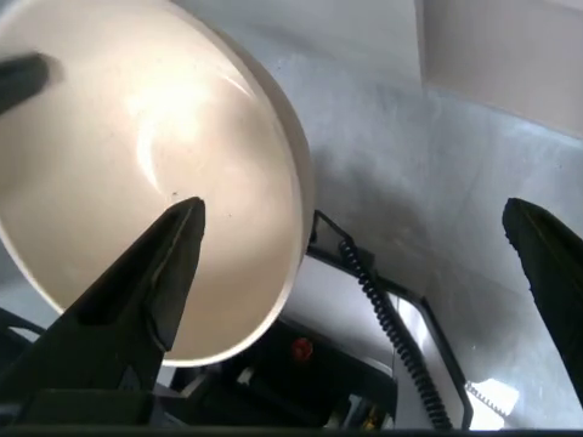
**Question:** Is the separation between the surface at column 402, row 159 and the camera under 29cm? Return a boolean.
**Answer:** False

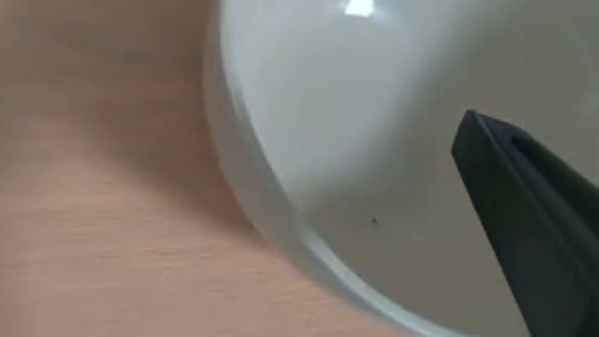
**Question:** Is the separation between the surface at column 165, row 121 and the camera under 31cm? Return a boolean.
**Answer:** True

